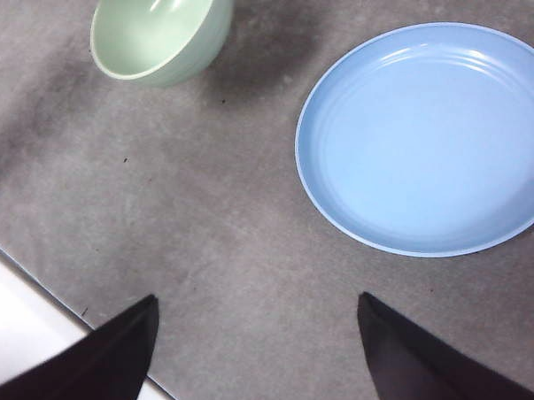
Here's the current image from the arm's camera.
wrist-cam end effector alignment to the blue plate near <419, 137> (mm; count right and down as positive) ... [+131, -10]
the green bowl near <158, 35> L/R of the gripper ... left
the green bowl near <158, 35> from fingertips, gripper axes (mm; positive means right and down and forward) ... [-99, -91, +330]
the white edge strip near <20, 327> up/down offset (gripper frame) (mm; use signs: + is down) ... +177
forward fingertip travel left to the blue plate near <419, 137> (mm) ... 222
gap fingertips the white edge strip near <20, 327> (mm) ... 367
